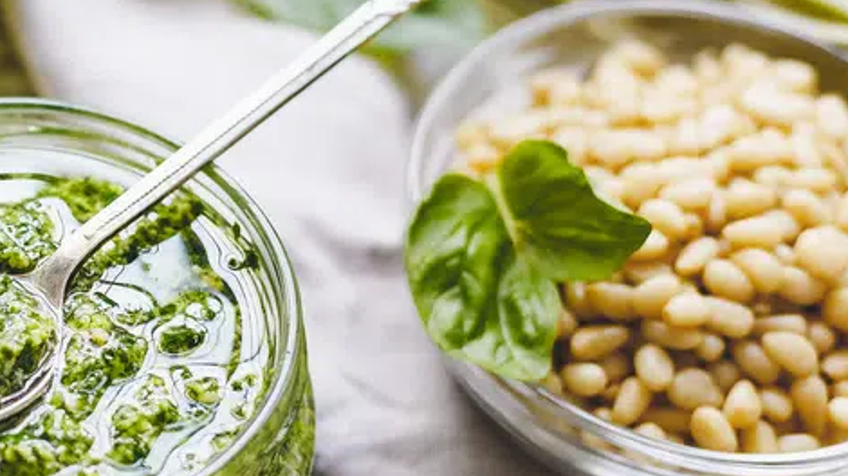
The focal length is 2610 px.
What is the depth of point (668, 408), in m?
0.405
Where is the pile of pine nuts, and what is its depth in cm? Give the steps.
Pixel: (713, 247)
Endpoints: (637, 42), (789, 449)
Apparent span = sqrt((789 - 637)^2 + (449 - 42)^2) = 434 px
True span: about 6.8 cm
Distance from the camera = focal length * true span / apparent span = 2610 * 6.8 / 434 = 40.9 cm
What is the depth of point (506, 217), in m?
0.399
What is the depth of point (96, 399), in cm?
36.6
